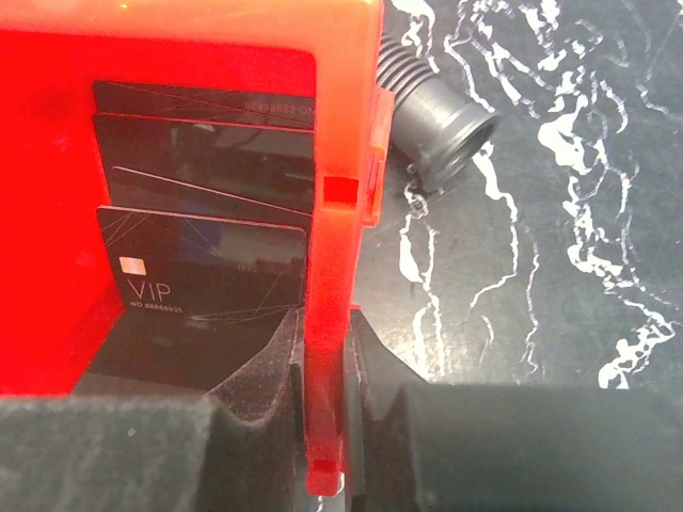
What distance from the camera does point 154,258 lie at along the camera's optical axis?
176 millimetres

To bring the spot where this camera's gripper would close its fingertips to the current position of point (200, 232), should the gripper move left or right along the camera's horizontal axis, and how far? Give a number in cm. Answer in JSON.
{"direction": "left", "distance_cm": 4.7}

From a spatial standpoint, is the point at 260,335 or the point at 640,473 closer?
the point at 640,473

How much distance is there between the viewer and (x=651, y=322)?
256 millimetres

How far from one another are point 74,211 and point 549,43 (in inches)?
12.36

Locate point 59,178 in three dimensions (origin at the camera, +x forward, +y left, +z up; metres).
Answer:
(0.158, 0.098, 0.027)

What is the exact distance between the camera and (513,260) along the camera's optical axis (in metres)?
0.262

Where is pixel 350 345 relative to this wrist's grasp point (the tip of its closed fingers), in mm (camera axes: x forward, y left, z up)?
(-42, -7, 0)

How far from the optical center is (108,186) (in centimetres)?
17.9

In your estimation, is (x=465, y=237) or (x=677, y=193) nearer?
(x=465, y=237)

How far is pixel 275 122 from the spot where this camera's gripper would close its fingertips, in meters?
0.070

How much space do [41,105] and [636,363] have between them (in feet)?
0.963

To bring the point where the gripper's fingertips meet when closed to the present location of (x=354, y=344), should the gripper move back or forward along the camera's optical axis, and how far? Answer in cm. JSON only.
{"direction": "back", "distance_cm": 4.1}

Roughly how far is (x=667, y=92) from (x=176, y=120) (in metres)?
0.323

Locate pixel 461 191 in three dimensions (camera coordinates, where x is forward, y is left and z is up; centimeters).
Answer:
(27.5, -7.1, 3.8)

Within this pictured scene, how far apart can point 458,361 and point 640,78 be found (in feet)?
0.779

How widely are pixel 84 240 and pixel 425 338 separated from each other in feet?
0.543

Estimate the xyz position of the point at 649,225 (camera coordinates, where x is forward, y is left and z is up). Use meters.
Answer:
(0.277, -0.183, 0.018)

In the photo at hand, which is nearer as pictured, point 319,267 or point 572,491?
point 572,491

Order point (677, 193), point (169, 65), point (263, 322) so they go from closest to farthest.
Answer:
point (169, 65), point (263, 322), point (677, 193)

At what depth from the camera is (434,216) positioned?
0.268m

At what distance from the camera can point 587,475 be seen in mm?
30

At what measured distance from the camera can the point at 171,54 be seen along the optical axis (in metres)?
0.149

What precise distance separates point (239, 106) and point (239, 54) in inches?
0.65

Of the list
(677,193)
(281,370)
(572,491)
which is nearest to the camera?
(572,491)

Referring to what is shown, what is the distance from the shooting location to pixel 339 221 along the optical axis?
92 millimetres

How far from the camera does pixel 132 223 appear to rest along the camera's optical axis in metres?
0.169
